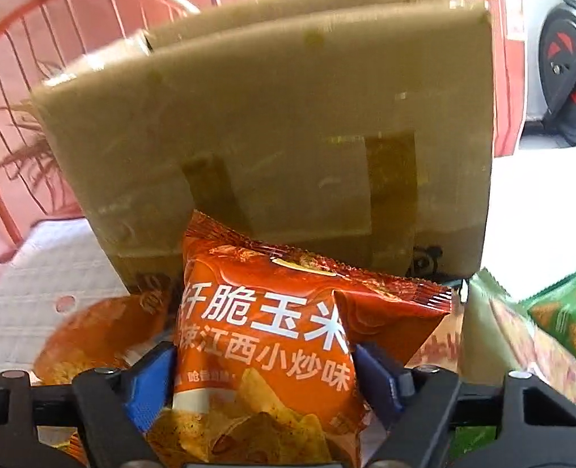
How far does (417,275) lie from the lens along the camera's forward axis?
285mm

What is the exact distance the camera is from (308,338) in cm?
12.5

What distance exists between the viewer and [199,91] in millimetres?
219

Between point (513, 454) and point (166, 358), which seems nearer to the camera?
point (513, 454)

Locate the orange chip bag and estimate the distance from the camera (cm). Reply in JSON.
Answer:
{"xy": [268, 367], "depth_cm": 11.8}

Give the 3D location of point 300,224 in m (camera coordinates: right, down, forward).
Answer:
(0.008, -0.006, 0.269)

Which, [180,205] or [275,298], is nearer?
[275,298]

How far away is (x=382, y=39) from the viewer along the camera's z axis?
7.43 inches

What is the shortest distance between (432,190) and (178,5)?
409 millimetres

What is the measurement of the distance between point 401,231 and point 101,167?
202 millimetres

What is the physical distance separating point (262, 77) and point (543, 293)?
222 mm

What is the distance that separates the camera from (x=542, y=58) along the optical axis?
1260 mm

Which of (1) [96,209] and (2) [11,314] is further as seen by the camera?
(2) [11,314]

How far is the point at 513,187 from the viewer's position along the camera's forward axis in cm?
40.6

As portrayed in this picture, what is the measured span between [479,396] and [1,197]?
673 mm

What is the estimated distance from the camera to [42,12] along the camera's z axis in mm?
416

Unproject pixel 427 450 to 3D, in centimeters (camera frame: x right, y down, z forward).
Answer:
(2.4, 3.6, 6.2)

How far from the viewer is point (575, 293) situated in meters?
0.218
